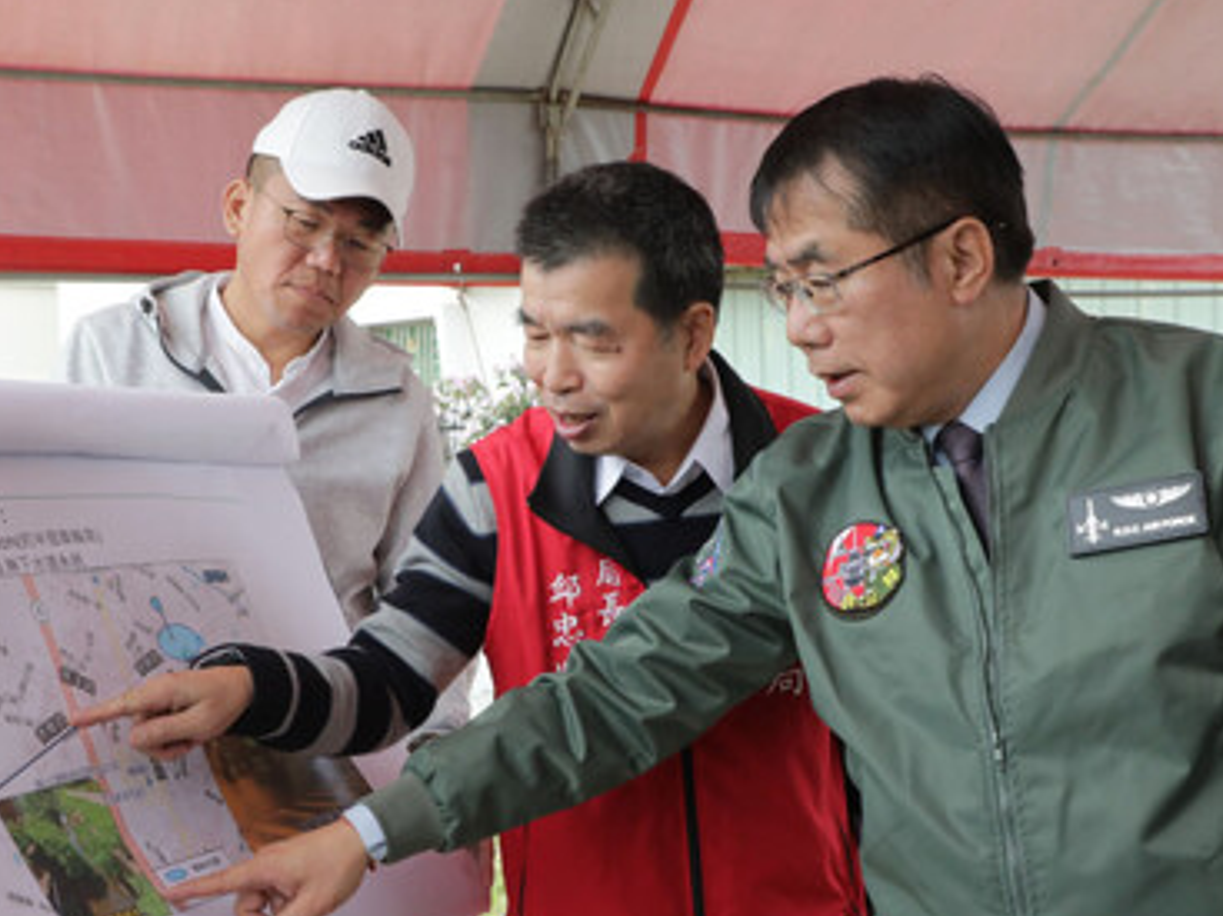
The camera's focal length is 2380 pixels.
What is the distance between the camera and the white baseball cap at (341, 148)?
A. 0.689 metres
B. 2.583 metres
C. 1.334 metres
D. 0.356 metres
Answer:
B
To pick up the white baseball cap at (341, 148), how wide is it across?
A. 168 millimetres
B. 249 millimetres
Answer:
A
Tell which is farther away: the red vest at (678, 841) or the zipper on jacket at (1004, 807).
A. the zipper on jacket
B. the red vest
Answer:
B
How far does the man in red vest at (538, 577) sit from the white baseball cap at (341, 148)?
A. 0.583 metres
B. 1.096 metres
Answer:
A
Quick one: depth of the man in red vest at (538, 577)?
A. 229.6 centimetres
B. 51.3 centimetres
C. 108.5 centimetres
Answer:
A
